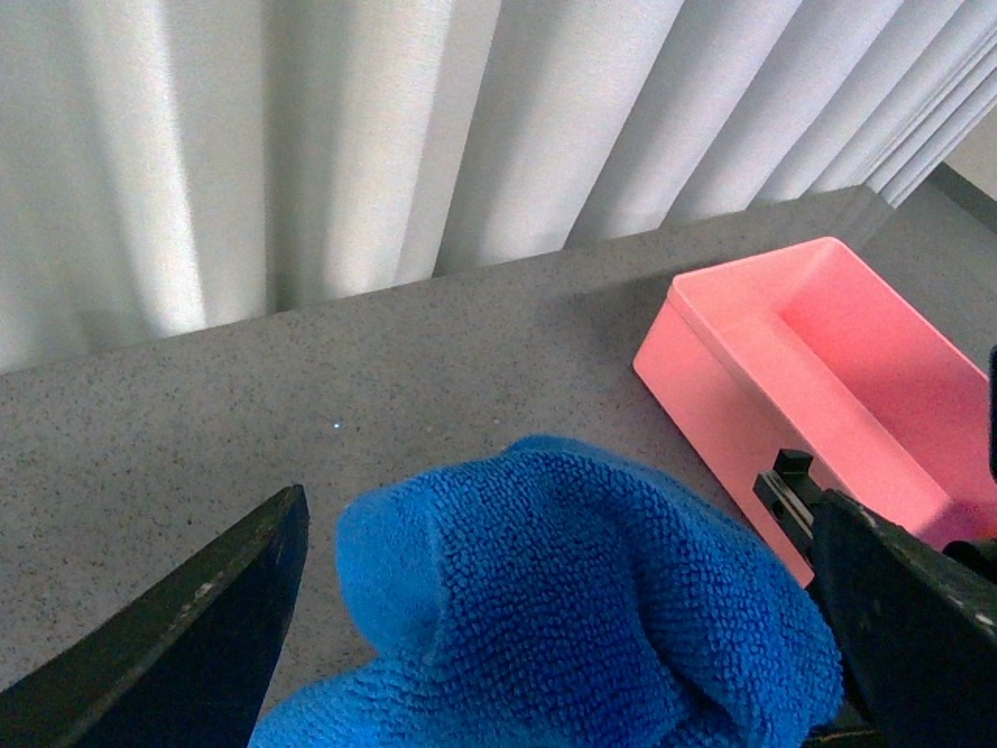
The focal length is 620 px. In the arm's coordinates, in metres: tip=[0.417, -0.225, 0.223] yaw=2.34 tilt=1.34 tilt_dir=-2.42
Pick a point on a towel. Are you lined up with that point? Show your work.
Towel: at (546, 592)
Going straight down, the gripper lands at: (534, 548)
Gap right in the image ≈ 0.002 m
Gap up in the image ≈ -0.008 m
Image right, in the arm's axes = (cos(yaw), sin(yaw)) = (cos(2.34), sin(2.34)) = (-0.696, 0.718)
Image up, in the arm's axes = (-sin(yaw), cos(yaw)) = (-0.718, -0.696)
Move = gap right × image right + gap up × image up = 0.002 × (-0.696, 0.718) + (-0.008) × (-0.718, -0.696) = (0.004, 0.007) m
Goal = tip + move = (0.417, -0.225) + (0.004, 0.007) = (0.421, -0.218) m
Distance to move = √(0.004² + 0.007²) = 0.008 m
Lined up (within 0.02 m)? 0.008 < 0.02, so yes
